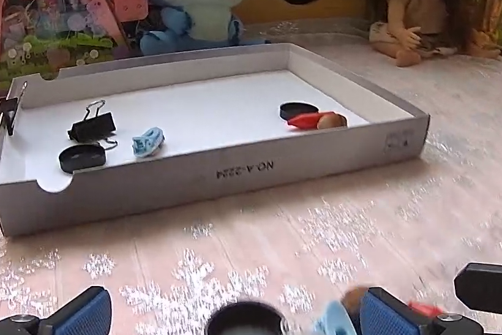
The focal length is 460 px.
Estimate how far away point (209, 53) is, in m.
0.47
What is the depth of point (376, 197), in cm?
28.8
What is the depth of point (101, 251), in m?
0.23
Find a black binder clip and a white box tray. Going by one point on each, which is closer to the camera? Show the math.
Black binder clip: pixel (93, 127), depth ≈ 34.1 cm
White box tray: pixel (212, 105), depth ≈ 41.7 cm
Comparison: 34.1 < 41.7
Closer: black binder clip
